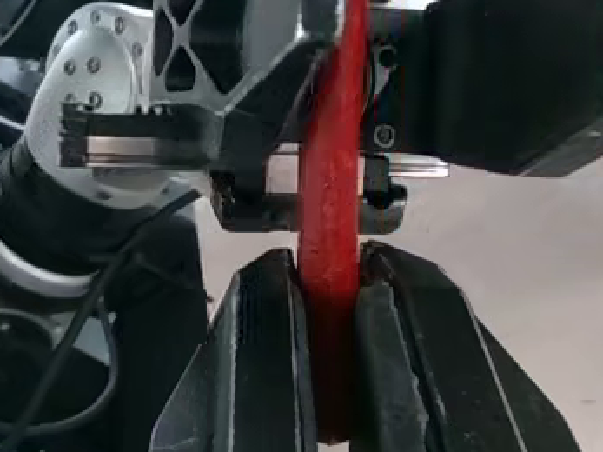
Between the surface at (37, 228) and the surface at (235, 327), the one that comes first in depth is the surface at (235, 327).
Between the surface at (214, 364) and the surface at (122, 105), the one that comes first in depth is the surface at (214, 364).
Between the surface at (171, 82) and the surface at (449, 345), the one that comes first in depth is the surface at (449, 345).
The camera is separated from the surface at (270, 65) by 8 centimetres.
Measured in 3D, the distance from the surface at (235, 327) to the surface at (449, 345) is 2 centimetres.
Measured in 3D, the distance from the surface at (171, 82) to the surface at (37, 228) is 18 centimetres.
